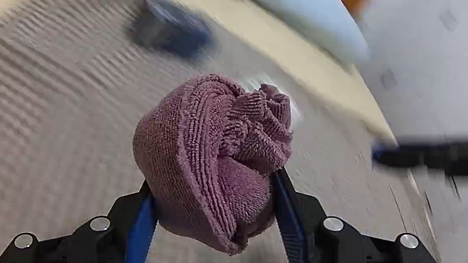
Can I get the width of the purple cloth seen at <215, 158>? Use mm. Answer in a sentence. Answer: I'd estimate 57 millimetres.
